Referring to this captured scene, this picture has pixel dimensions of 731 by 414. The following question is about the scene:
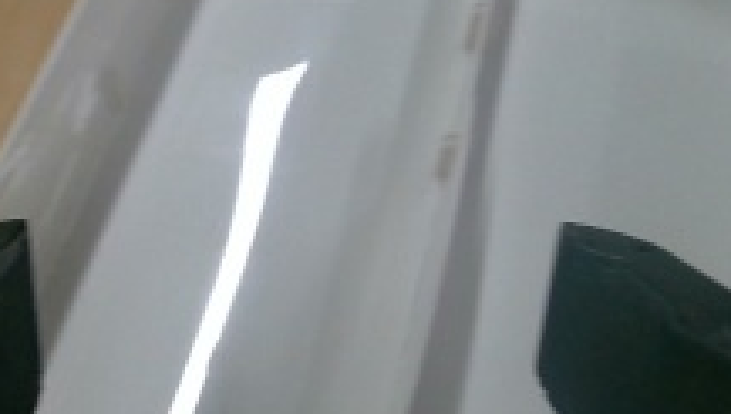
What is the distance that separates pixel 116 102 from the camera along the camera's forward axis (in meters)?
0.263

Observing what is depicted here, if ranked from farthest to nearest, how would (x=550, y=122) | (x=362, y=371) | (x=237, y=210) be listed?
(x=550, y=122)
(x=237, y=210)
(x=362, y=371)

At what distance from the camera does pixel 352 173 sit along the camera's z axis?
0.267m

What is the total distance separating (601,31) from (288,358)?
17.5cm

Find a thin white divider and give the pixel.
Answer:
(449, 196)

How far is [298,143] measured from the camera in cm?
27.2

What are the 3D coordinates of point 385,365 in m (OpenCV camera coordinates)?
(0.006, 0.051, 0.235)

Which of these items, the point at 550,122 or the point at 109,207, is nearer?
the point at 109,207

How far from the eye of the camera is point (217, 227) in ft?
0.832

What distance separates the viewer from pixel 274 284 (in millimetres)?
245

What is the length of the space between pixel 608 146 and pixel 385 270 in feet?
0.304

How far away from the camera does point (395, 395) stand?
229 mm

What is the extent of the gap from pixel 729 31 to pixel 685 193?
0.073 meters

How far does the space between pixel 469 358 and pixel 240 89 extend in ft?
0.432

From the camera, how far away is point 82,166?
0.816 feet

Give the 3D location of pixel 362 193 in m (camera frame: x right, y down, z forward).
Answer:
(-0.002, -0.004, 0.263)

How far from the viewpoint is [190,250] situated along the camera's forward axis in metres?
0.249

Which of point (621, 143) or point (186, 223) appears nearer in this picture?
point (186, 223)
